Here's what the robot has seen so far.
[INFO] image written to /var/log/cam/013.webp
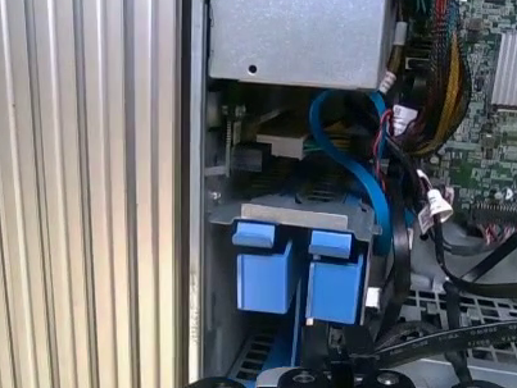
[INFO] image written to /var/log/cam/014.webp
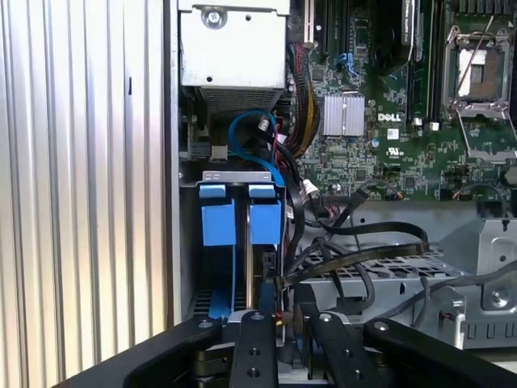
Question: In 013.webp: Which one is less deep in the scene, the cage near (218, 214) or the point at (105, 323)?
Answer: the cage near (218, 214)

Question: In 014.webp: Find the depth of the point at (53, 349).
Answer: 35.5 cm

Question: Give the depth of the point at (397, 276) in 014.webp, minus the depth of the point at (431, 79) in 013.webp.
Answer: 5.4 cm

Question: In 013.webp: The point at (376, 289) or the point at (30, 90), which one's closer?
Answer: the point at (376, 289)

